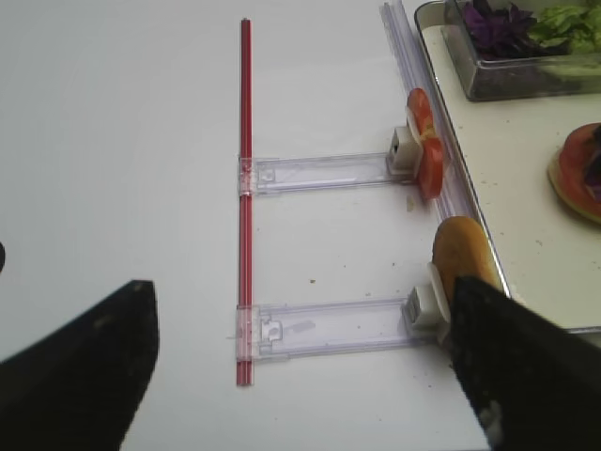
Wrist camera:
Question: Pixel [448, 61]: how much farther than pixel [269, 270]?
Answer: About 12.2 cm

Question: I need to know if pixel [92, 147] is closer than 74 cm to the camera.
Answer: Yes

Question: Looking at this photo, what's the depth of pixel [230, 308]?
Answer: About 34.1 cm

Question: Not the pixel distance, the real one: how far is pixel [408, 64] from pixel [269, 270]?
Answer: About 26.8 cm

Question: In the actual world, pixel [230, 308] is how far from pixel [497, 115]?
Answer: About 30.2 cm

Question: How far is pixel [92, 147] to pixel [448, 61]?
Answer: About 36.2 cm

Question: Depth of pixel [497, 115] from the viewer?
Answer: About 43.7 cm

